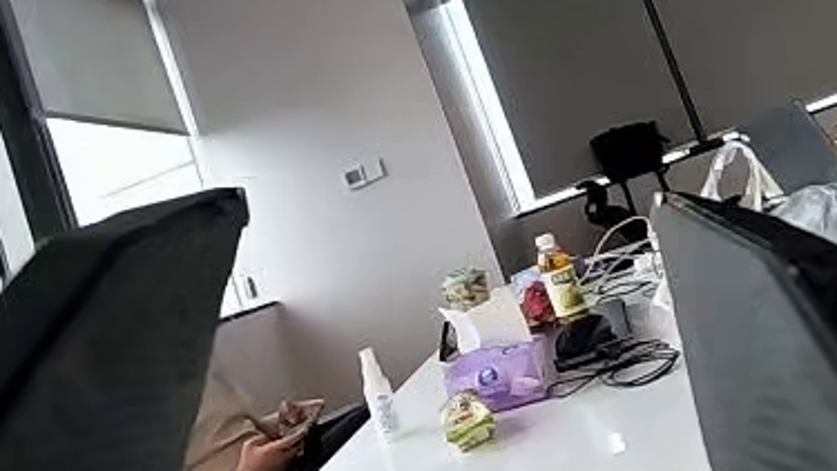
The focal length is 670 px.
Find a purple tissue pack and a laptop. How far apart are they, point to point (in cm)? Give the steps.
Purple tissue pack: pixel (505, 376), depth ≈ 83.4 cm
Laptop: pixel (804, 155), depth ≈ 86.0 cm
Difference across the image ≈ 47.0 cm
Depth difference = 86.0 - 83.4 = 2.6 cm
Distance = √(difference across the image² + depth difference²) = √(47.0² + 2.6²) = 47.1 cm
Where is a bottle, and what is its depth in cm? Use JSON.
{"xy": [556, 266], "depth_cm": 115.3}
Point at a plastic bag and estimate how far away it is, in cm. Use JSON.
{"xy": [818, 210], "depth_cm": 85.7}
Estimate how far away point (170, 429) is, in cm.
7.9
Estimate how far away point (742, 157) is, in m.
0.902
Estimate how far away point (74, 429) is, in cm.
6.3
